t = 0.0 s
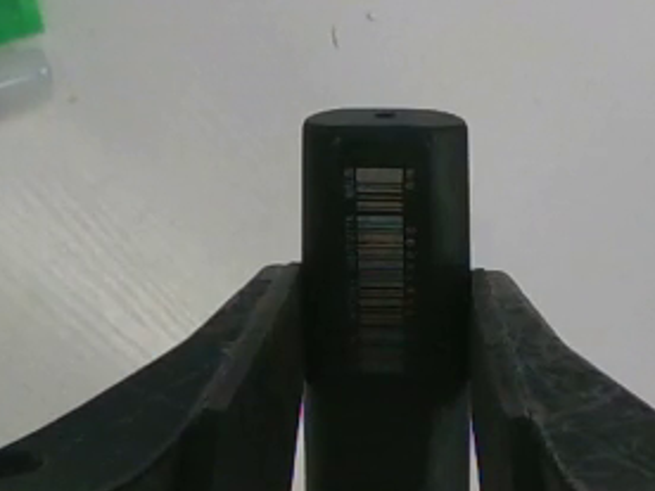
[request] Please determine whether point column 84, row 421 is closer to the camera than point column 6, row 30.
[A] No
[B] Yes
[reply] [B]
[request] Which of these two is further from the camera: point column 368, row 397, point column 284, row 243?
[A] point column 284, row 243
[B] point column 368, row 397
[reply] [A]
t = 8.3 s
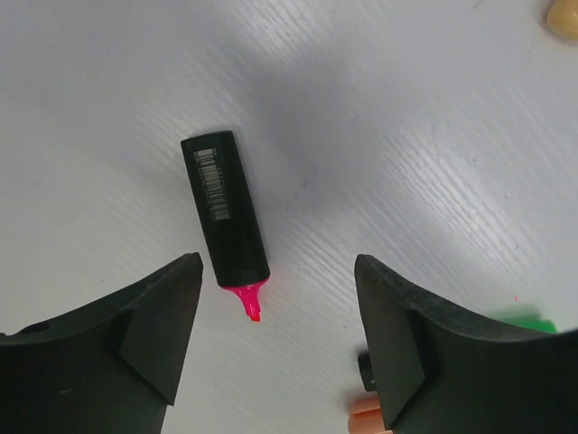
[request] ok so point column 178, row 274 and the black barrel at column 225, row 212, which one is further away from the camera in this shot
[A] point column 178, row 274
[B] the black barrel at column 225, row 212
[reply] [B]
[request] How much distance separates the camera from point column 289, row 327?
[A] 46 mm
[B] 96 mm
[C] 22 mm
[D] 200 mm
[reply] [D]
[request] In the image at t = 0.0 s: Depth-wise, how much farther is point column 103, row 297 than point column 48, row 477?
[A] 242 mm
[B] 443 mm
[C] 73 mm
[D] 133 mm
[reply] [A]
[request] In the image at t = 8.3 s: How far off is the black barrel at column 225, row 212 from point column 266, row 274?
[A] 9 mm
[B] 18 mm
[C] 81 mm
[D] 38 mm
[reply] [D]
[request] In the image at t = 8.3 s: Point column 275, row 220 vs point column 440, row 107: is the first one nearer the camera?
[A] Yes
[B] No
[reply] [B]
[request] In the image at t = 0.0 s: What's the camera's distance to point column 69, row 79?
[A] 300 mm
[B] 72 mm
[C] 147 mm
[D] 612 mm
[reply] [A]
